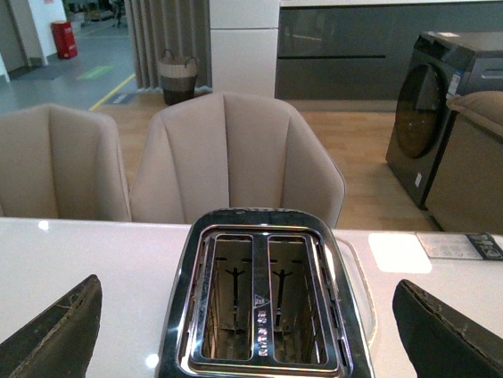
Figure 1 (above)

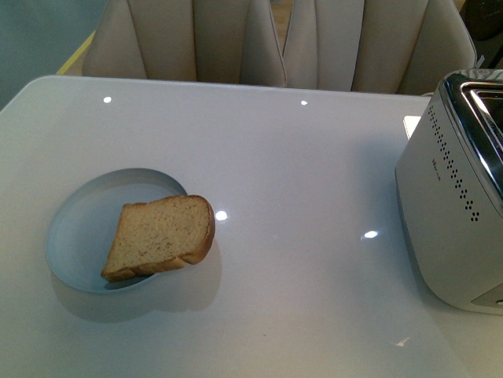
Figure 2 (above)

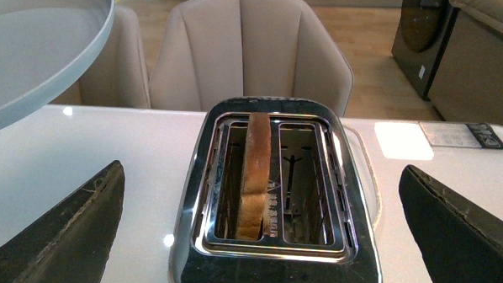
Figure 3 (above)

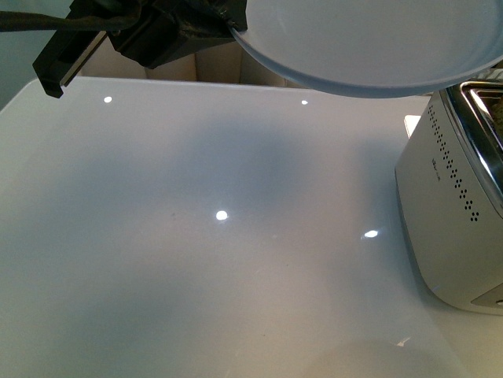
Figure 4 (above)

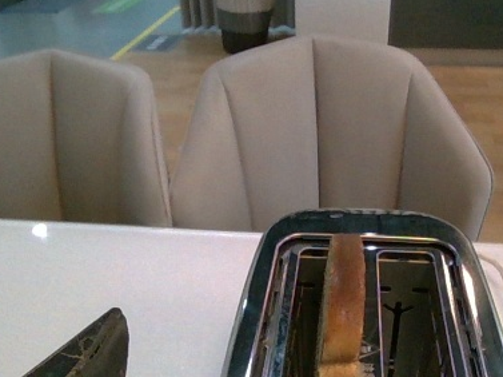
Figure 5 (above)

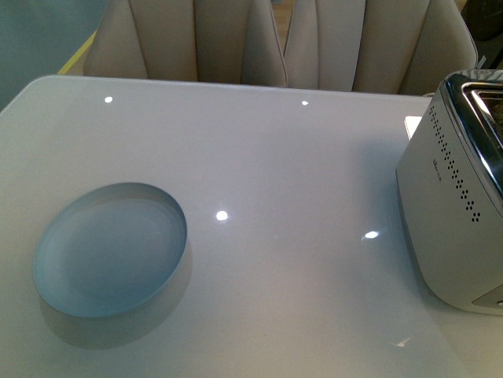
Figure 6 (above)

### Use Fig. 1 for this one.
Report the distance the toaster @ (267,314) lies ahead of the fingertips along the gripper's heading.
approximately 126 millimeters

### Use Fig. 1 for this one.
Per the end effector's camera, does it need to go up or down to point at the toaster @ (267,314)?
down

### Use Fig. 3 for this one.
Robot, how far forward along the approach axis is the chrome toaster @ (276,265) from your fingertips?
approximately 65 millimeters

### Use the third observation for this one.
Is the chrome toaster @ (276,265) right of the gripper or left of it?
right

